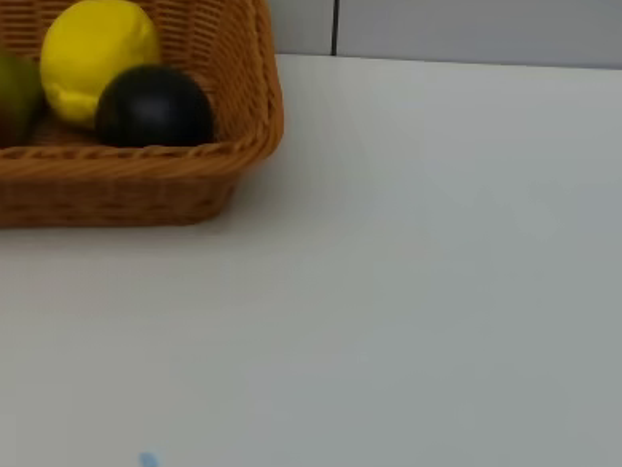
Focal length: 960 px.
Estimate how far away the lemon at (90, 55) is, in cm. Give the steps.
Real size: about 7.4 cm
Endpoints: (47, 98), (140, 7)
Size in the image = sqrt((140 - 47)^2 + (98 - 7)^2) = 130 px
Depth = focal length * real size / size in the image = 960 * 7.4 / 130 = 54.6 cm
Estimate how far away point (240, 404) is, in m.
0.471
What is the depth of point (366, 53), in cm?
68.7
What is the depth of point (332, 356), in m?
0.497
